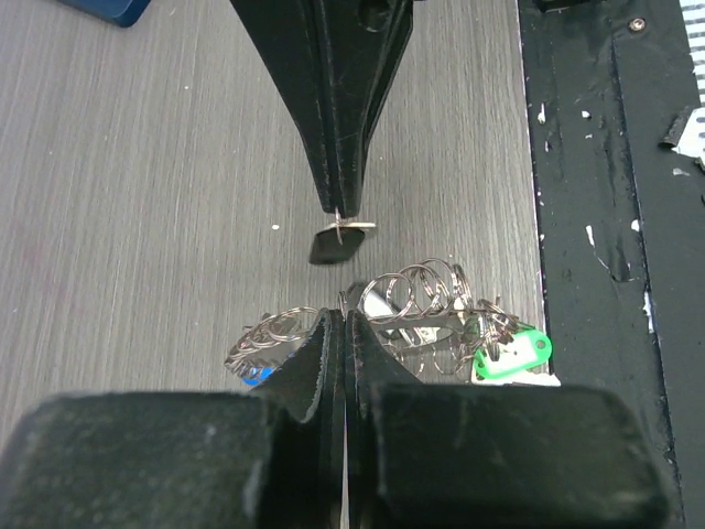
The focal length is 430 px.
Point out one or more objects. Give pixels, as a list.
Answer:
- black tag (336, 246)

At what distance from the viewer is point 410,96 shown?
33.5 centimetres

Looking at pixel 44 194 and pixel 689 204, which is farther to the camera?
pixel 44 194

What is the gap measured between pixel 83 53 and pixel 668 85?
522 mm

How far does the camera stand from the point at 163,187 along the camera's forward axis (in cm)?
37.1

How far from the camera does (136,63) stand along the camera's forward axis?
417 mm

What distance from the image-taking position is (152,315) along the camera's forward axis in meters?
0.34

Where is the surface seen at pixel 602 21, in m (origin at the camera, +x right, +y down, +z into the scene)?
(0.181, -0.178, 0.311)

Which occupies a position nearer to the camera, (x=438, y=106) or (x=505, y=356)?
(x=505, y=356)

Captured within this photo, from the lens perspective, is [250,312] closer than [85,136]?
Yes

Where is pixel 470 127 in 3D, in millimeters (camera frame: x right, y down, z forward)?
(86, -102, 316)

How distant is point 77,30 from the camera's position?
0.45 m

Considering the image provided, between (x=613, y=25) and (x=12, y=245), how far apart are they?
0.53 metres

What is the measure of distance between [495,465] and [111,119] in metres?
0.47

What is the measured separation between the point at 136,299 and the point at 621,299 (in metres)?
0.35

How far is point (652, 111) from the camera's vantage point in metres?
0.28

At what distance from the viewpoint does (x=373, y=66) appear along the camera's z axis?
0.389 feet

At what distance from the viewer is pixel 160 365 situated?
0.33 meters
